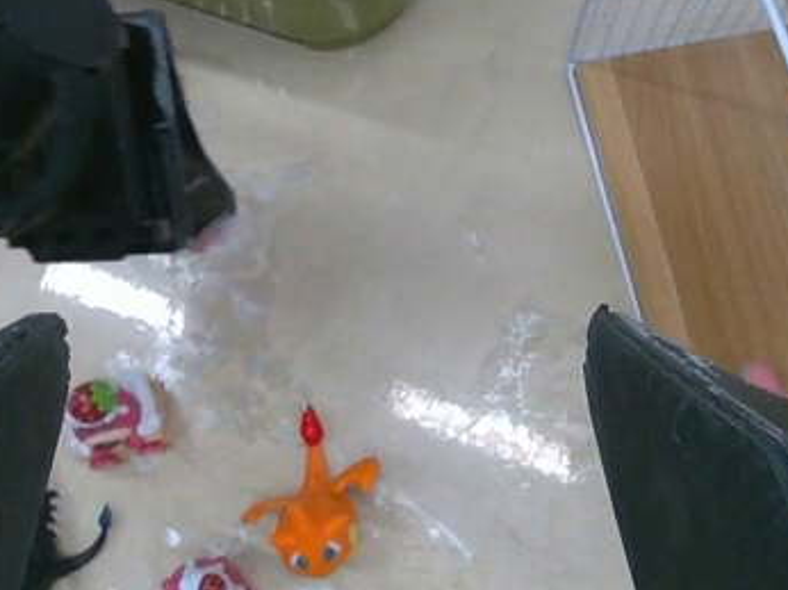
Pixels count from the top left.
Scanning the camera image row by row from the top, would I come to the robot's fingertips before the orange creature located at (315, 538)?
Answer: yes
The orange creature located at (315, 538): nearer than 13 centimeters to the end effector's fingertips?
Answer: no
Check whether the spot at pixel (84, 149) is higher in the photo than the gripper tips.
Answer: yes
